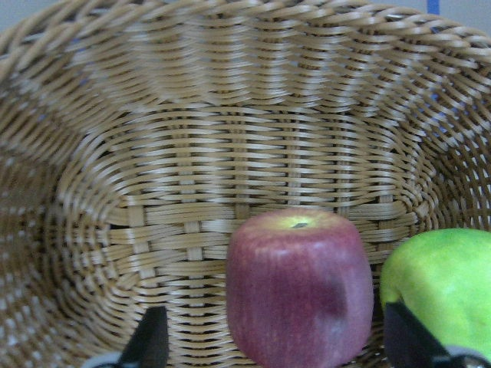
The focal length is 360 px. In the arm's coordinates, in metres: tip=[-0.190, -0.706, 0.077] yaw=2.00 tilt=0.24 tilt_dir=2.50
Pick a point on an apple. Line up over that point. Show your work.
Apple: at (301, 287)
Going straight down, the gripper lands at: (270, 309)
Offset right in the image ≈ 0.014 m
Offset up in the image ≈ 0.010 m
Image right, in the arm's axes = (cos(yaw), sin(yaw)) = (cos(2.00), sin(2.00)) = (-0.416, 0.909)
Image up, in the arm's axes = (-sin(yaw), cos(yaw)) = (-0.909, -0.416)
Move = offset right * image right + offset up * image up = 0.014 * (-0.416, 0.909) + 0.010 * (-0.909, -0.416) = (-0.015, 0.009) m
Goal = tip + move = (-0.190, -0.706) + (-0.015, 0.009) = (-0.205, -0.697) m
Length of the move = sqrt((-0.015)^2 + 0.009^2) = 0.017 m
Lined up before moving (within 0.02 m)? 0.017 < 0.02, so yes
